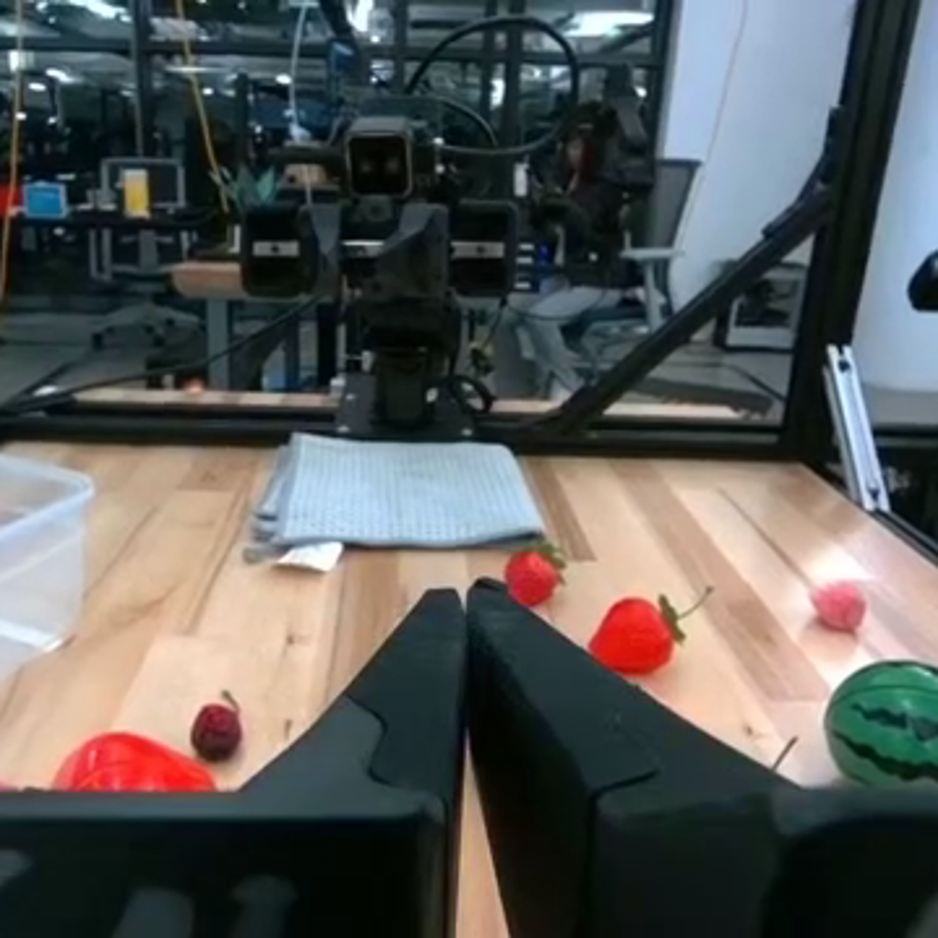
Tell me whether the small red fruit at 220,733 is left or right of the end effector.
Left

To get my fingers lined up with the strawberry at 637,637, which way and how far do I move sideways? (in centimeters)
Right by 12.0 cm

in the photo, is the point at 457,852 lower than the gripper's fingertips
Yes

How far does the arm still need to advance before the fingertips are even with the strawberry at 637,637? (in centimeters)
About 28.2 cm

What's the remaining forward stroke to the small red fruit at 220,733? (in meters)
About 0.214 m

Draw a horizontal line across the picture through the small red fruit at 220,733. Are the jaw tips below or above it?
Above

